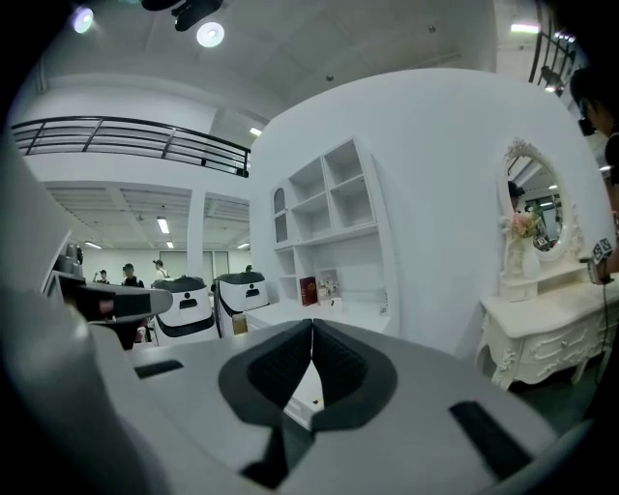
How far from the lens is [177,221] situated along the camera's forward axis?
321.2cm

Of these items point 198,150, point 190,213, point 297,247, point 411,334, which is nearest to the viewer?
point 411,334

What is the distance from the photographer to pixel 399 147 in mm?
875

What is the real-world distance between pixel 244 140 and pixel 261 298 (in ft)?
18.144

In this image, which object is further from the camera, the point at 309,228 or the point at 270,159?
the point at 270,159

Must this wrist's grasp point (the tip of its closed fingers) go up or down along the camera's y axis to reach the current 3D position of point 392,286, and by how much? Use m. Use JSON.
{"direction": "down", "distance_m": 0.186}

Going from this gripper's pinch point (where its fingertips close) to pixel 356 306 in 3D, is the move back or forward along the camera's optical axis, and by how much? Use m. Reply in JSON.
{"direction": "forward", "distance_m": 0.865}

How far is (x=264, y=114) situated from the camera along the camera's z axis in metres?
3.323

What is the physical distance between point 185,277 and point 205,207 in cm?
234.7

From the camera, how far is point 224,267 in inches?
250.88

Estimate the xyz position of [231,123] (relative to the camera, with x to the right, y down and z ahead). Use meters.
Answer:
(-2.663, -4.077, 3.600)

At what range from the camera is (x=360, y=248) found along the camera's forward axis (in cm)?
109.7

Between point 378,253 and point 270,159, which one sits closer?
point 378,253

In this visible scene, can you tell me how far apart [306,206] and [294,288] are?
840 mm

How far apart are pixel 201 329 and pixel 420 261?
1.939m

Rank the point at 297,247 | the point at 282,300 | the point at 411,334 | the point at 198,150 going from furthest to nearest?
the point at 198,150 → the point at 282,300 → the point at 297,247 → the point at 411,334

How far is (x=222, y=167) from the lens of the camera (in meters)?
2.588

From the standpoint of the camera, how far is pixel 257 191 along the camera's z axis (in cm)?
238.2

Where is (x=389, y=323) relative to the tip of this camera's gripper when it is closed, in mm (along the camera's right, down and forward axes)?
(416, 357, 564)

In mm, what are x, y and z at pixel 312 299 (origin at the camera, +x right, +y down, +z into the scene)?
(6, 458, 1221)

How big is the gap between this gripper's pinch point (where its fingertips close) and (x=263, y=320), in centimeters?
95.9

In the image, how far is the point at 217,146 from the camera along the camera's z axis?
2.435 meters

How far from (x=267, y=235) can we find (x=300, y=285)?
3.800ft

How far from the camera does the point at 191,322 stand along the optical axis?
3.410ft

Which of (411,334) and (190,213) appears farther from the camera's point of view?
(190,213)

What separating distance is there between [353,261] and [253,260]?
1855 millimetres

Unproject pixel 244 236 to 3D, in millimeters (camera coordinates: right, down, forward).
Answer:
(-2791, -412, 5663)
